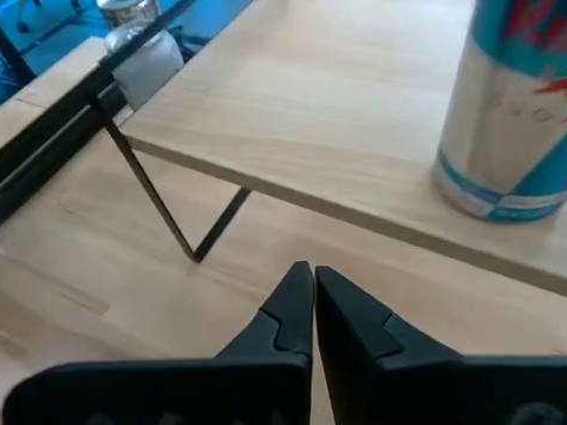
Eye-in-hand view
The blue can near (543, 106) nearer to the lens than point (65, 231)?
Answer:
yes
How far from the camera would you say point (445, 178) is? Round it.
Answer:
16 centimeters
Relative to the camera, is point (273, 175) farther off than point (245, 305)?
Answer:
no
